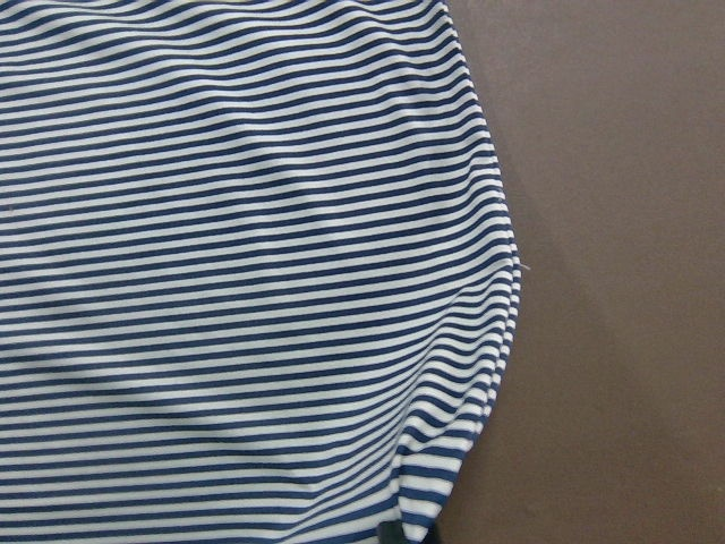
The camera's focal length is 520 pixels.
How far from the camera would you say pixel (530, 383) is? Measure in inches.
approx. 8.8 inches
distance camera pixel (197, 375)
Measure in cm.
approx. 23.5 centimeters
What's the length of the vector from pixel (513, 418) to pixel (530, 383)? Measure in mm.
approx. 17 millimeters
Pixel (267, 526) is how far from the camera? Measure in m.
approx. 0.204 meters
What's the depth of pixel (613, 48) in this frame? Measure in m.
approx. 0.238 meters
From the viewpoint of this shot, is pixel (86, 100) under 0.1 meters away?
no
